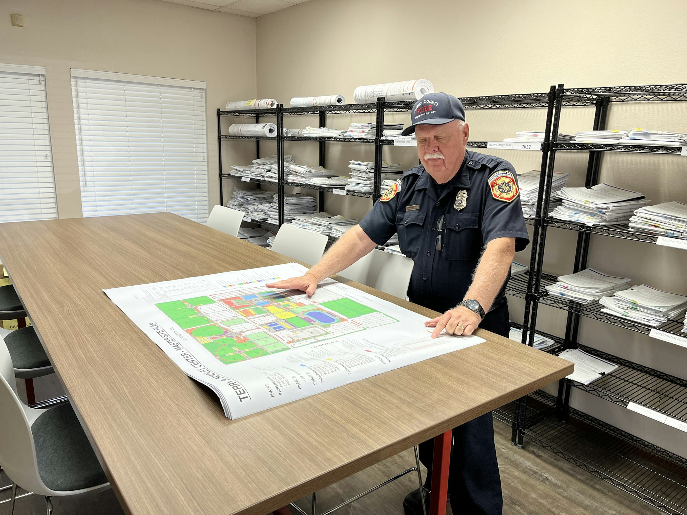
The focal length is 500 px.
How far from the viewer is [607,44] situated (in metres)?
2.40

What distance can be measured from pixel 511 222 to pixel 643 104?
124cm

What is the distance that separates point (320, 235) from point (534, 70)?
1510 millimetres

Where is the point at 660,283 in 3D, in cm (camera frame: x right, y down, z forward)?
(150, 12, 235)

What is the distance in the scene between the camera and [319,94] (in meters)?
4.36

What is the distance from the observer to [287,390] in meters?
1.02

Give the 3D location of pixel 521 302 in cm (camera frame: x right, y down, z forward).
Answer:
(106, 27, 295)

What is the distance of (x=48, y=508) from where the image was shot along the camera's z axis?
4.39ft

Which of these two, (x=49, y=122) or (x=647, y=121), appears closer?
(x=647, y=121)

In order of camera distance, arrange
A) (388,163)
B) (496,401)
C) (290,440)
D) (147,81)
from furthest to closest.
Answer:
1. (147,81)
2. (388,163)
3. (496,401)
4. (290,440)

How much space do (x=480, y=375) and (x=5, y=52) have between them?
443 cm

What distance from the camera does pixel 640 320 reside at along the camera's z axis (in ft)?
6.84

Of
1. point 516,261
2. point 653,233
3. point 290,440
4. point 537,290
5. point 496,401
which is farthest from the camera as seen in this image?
point 516,261

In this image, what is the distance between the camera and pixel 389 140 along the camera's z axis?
3158 millimetres

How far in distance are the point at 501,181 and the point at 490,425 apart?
830 millimetres

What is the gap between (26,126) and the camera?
4078mm

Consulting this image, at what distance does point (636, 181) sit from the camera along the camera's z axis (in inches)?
93.4

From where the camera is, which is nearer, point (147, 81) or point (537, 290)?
point (537, 290)

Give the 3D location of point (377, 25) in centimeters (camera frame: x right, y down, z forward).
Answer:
(25, -174, 372)

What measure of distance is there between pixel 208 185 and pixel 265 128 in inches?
44.1

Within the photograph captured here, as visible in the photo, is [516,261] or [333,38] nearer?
[516,261]

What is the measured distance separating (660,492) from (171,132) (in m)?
4.65

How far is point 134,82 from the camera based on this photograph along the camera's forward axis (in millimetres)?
4551
